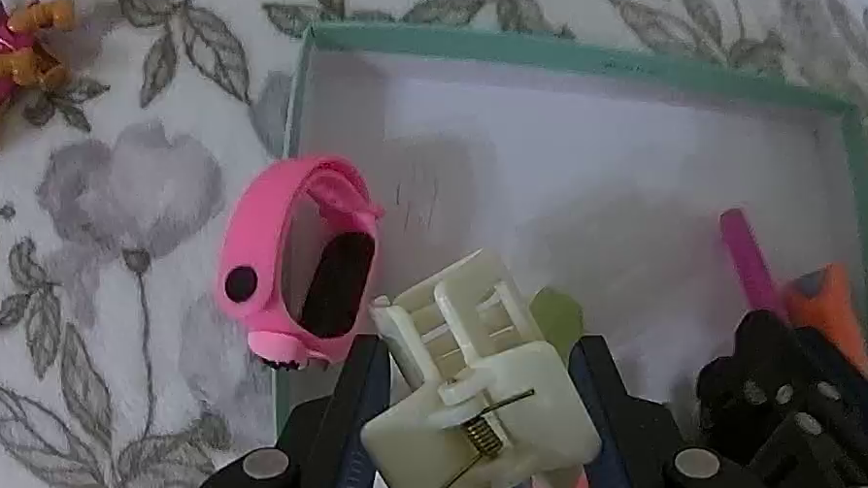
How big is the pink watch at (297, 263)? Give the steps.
Physical size ≈ 5.1 cm
Edge pixels: (283, 368), (313, 155)
Size in the image = √((313 − 283)² + (368 − 155)²) = 215 px
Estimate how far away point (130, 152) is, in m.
0.17
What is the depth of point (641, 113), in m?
0.22
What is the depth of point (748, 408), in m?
0.16
